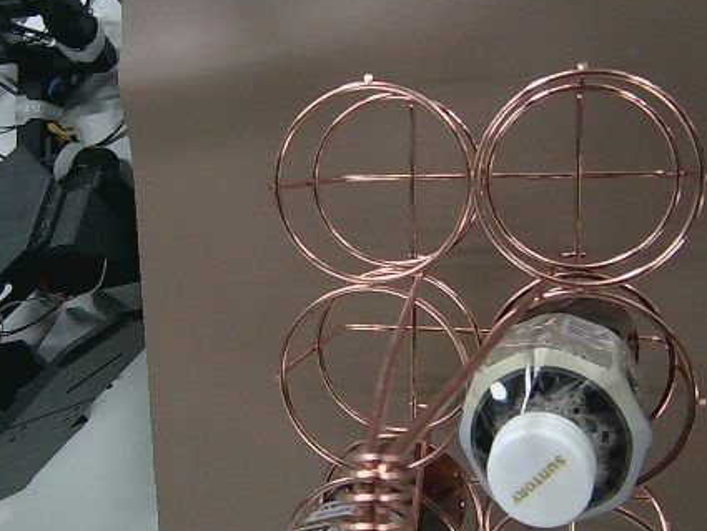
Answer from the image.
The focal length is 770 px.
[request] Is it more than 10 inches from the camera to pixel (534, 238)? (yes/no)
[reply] Yes
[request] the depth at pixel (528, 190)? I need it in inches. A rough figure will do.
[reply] ~19 inches
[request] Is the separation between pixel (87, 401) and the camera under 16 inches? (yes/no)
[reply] No
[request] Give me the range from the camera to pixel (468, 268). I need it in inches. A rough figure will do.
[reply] ~20 inches
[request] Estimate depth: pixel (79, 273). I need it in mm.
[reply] ~612 millimetres
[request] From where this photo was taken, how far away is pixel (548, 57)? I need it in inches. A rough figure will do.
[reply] ~19 inches
